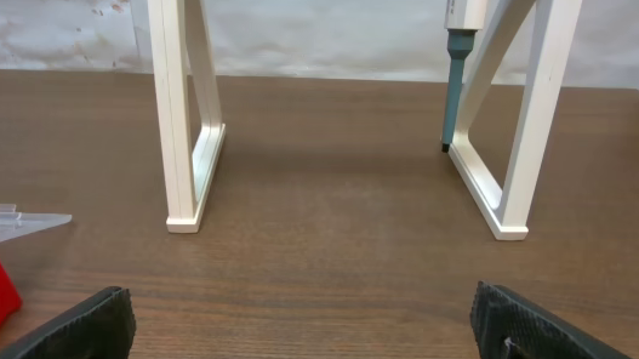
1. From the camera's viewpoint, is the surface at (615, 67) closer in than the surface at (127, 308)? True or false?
False
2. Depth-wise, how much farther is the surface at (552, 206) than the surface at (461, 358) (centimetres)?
13.2
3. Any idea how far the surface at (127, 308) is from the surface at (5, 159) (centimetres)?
41.9
